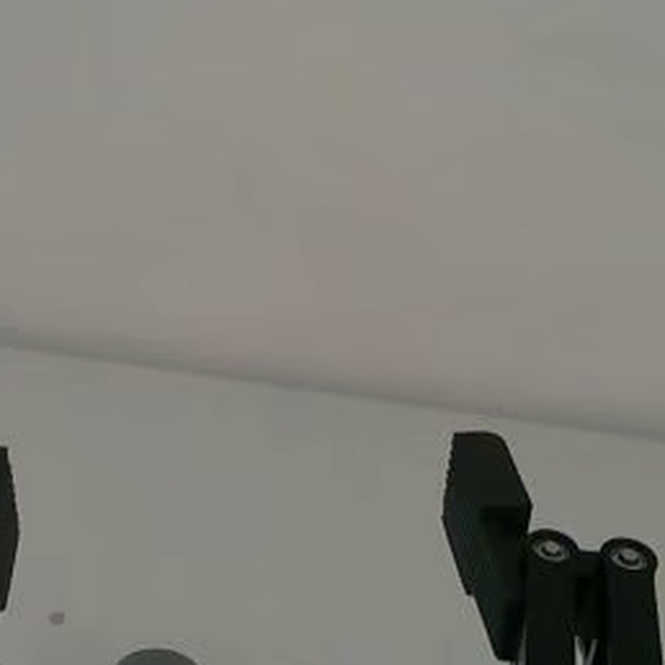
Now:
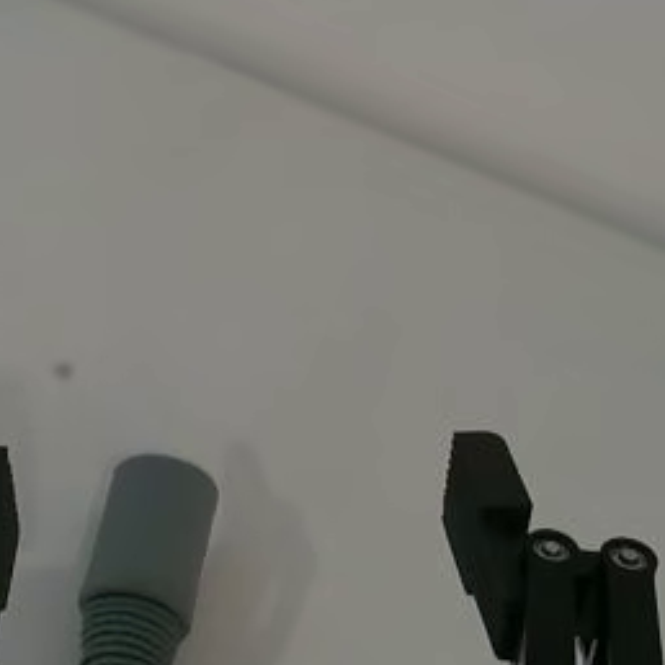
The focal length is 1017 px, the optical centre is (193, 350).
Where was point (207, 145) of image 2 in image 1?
[148, 427]
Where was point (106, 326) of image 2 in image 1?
[90, 577]
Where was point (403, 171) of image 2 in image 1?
[314, 414]
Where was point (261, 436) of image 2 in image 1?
[239, 636]
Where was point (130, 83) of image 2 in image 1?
[75, 396]
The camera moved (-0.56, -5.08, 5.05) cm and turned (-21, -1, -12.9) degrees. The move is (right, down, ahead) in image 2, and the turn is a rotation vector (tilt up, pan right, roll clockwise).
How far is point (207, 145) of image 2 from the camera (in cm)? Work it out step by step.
In image 1: (148, 427)
Lens distortion: small
With the camera's turn undone = (148, 427) rotated by (21, 1, 12.9) degrees = (191, 38)
Shift in y = 38 - 145 = -107 px
Pixels from centre = 38 - 350 = -312 px
Depth = (focal length × move down - pixels from centre × move ahead) / shift = (1017 × (-5.08) - (-312) × 5.05) / (-107) = (-5166.36 - (-1575.6)) / (-107) = -3590.76 / (-107) = 33.6 cm
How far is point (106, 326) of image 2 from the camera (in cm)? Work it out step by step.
In image 1: (90, 577)
Lens distortion: small
With the camera's turn undone = (90, 577) rotated by (21, 1, 12.9) degrees = (103, 176)
Shift in y = 176 - 326 = -150 px
Pixels from centre = 176 - 350 = -174 px
Depth = (focal length × move down - pixels from centre × move ahead) / shift = (1017 × (-5.08) - (-174) × 5.05) / (-150) = (-5166.36 - (-878.7)) / (-150) = -4287.66 / (-150) = 28.6 cm
